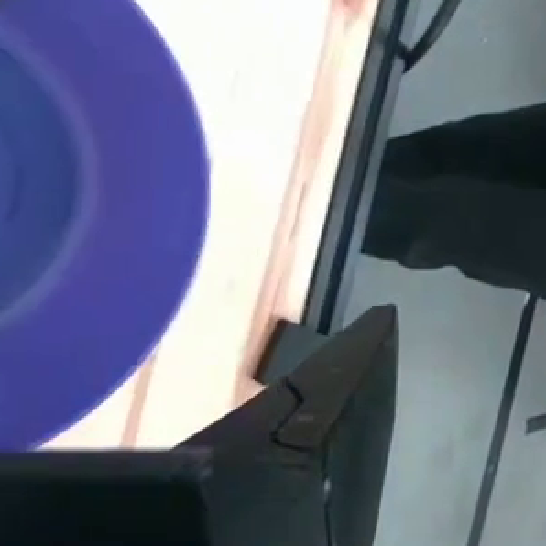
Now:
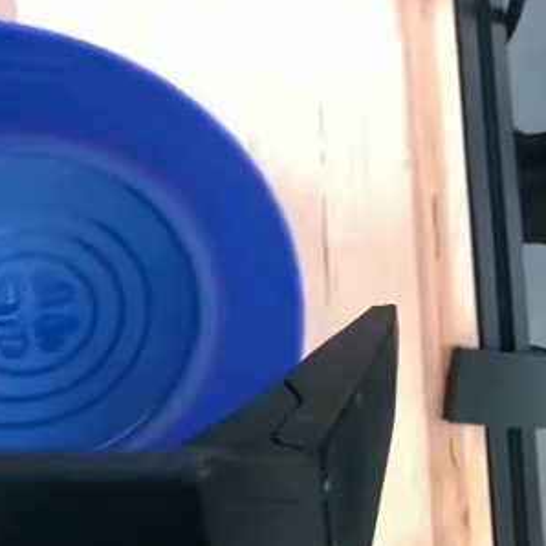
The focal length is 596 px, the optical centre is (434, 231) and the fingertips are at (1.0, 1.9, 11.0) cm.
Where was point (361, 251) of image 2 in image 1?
[231, 214]
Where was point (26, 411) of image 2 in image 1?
out of view
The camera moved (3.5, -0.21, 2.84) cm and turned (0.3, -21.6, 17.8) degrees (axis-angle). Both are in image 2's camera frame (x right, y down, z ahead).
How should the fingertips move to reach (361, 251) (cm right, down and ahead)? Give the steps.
Same point in image 1: (231, 214)
Lens distortion: small
With the camera's turn undone = (231, 214) rotated by (-0.3, 21.6, -17.8) degrees = (464, 244)
Disparity in x = 464 - 361 = 103 px
Pixels from centre = 464 - 434 = 30 px
Depth = (focal length * move right - pixels from centre * move ahead) / disparity = (596 * 3.5 - 30 * 2.84) / 103 = (2086 - 85.2) / 103 = 2000.8 / 103 = 19.4 cm
Right of the camera = (x - centre x) * depth / focal length = (361 - 434) * 19.4 / 596 = -2.4 cm
Down from the camera = (y - centre y) * depth / focal length = (251 - 231) * 19.4 / 596 = 0.7 cm
Offset = (right, down, depth) - fingertips = (-2.4, 0.7, 19.4) - (1.0, 1.9, 11.0) = (-3.4, -1.2, 8.4) cm
Would closing now pinch that exact spot? no
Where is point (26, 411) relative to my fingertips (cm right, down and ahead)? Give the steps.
Same point in image 1: out of view, so can't triangulate
Depth ~ 15.3 cm
Right of the camera = (x - centre x) * depth / focal length = (26 - 434) * 15.3 / 596 = -10.5 cm
Down from the camera = (y - centre y) * depth / focal length = (411 - 231) * 15.3 / 596 = 4.6 cm
Offset = (right, down, depth) - fingertips = (-10.5, 4.6, 15.3) - (1.0, 1.9, 11.0) = (-11.5, 2.7, 4.3) cm
Would closing now pinch that exact spot? no
